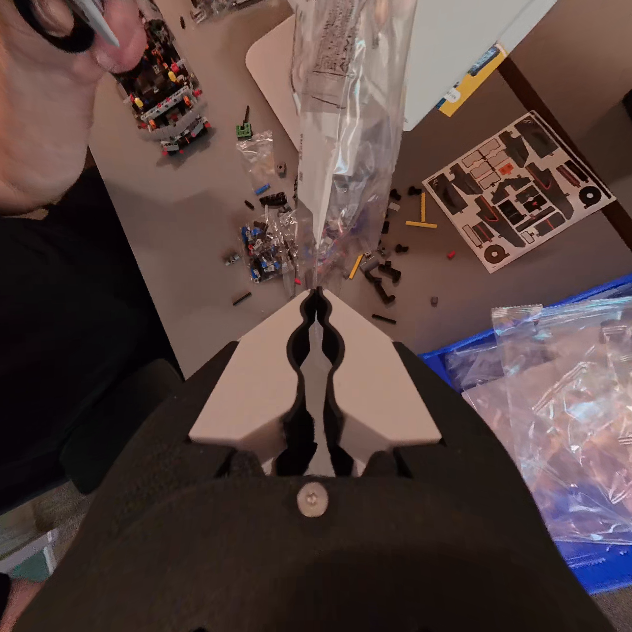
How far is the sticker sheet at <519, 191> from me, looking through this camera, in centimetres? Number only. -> 33.4
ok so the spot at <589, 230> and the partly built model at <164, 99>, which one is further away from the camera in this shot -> partly built model at <164, 99>
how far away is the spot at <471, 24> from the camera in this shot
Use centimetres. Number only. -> 18.7
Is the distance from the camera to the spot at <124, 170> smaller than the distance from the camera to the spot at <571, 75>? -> No.
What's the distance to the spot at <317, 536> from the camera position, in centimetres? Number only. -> 4.5
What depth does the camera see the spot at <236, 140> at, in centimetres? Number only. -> 41.0
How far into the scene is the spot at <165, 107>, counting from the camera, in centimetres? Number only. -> 40.5
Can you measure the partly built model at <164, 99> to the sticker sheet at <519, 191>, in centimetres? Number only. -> 52.3
